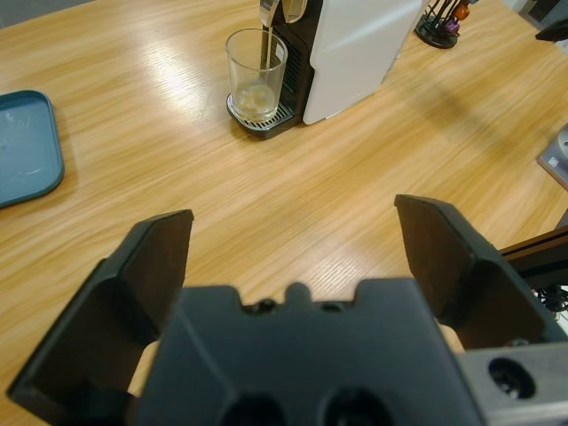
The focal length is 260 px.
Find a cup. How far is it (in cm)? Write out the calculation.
Pixel: (261, 90)
Edges: (229, 74), (283, 74)
Apparent size = 283 − 229 = 54 px
Actual size ≈ 6.4 cm
Distance = focal length × actual size / apparent size = 260 × 6.4 / 54 = 30.8 cm
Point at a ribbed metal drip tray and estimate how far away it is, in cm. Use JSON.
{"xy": [285, 114], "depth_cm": 38.5}
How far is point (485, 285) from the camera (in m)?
0.07
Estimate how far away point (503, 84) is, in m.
0.56
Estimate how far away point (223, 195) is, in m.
0.35
